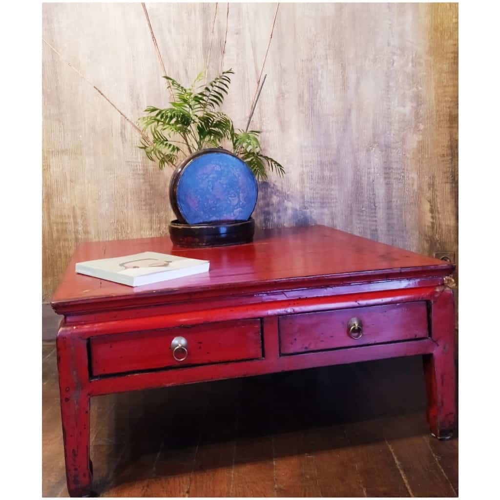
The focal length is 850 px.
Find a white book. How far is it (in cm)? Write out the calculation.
Pixel: (142, 268)
Endpoints: (75, 269), (209, 265)
Apparent size = √((209 − 75)² + (269 − 265)²) = 134 px
True size ≈ 29.0 cm
Depth = focal length × true size ÷ apparent size = 850 × 29.0 ÷ 134 = 184.0 cm
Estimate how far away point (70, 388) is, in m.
1.725
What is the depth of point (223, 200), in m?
2.189
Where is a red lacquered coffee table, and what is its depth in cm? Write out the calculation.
Pixel: (250, 322)
Endpoints: (58, 346), (451, 295)
Apparent size = √((451 − 58)² + (346 − 295)²) = 396 px
True size ≈ 83.9 cm
Depth = focal length × true size ÷ apparent size = 850 × 83.9 ÷ 396 = 180.1 cm
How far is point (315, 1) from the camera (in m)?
2.442
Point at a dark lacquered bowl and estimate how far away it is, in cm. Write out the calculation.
Pixel: (211, 233)
Endpoints: (170, 235), (254, 230)
Apparent size = √((254 − 170)² + (235 − 230)²) = 84 px
True size ≈ 21.4 cm
Depth = focal length × true size ÷ apparent size = 850 × 21.4 ÷ 84 = 216.5 cm
